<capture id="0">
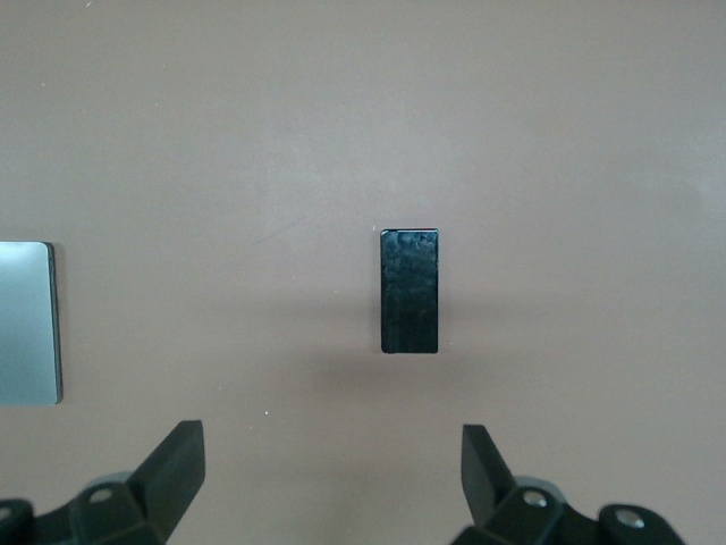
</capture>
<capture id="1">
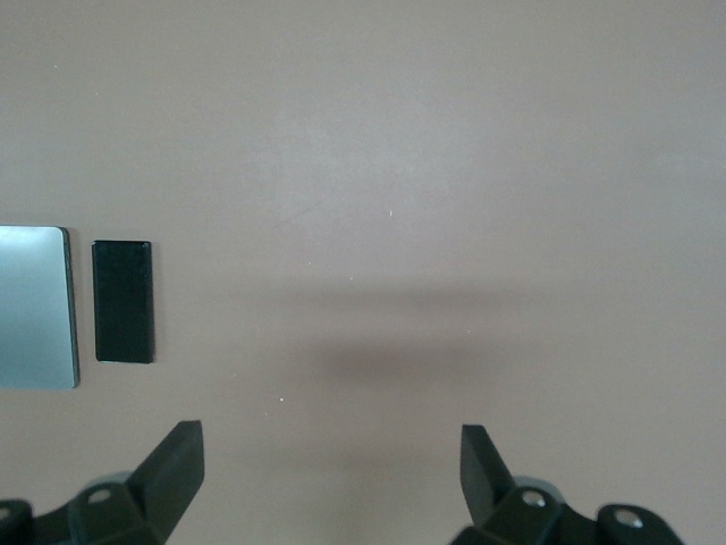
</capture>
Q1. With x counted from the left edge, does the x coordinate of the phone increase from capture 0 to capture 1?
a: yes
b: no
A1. b: no

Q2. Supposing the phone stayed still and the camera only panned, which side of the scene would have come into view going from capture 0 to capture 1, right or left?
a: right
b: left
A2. a: right

